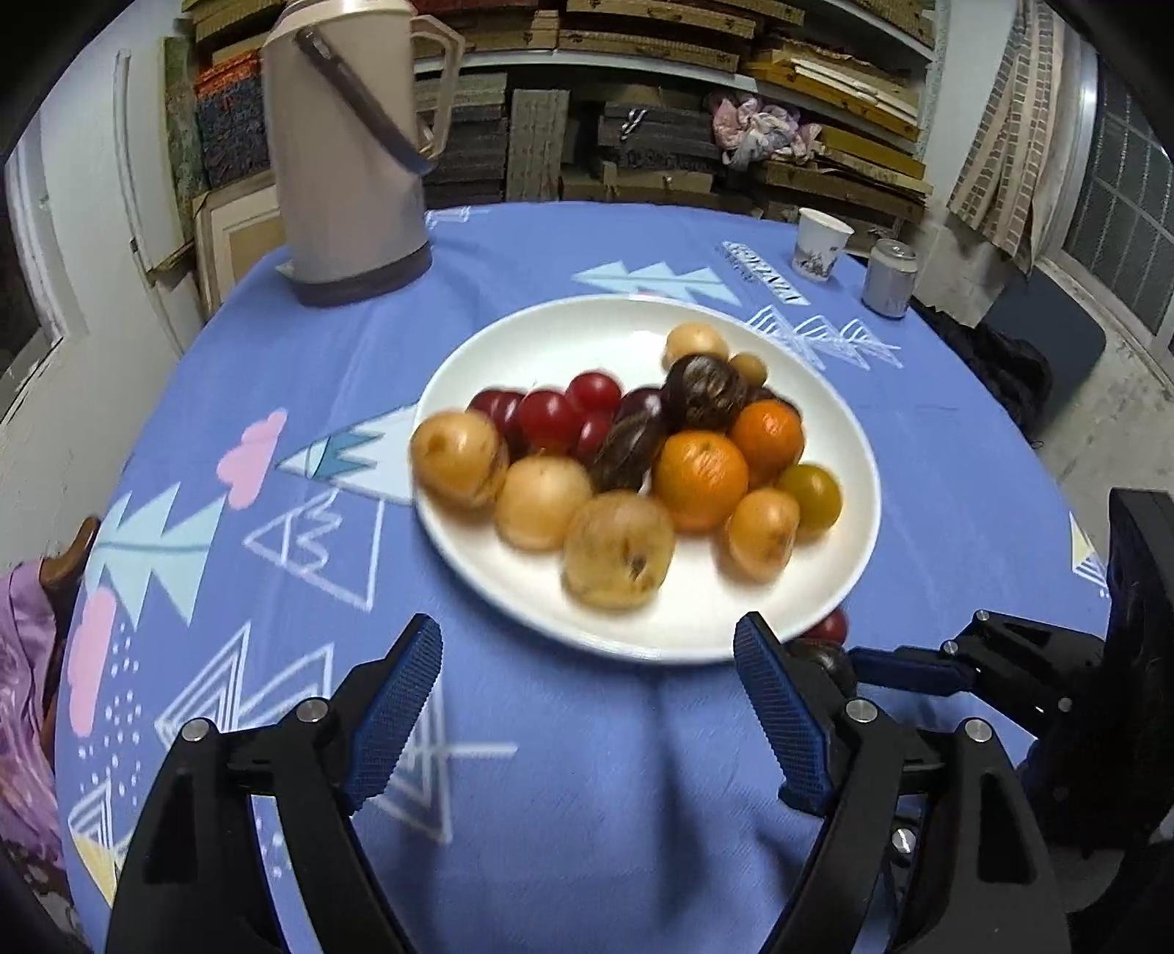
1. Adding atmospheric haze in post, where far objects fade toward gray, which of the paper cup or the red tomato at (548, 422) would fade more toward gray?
the paper cup
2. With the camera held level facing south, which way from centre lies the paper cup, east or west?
west
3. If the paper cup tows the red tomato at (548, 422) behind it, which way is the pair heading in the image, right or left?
right
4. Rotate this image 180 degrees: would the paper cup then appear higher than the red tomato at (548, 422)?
no
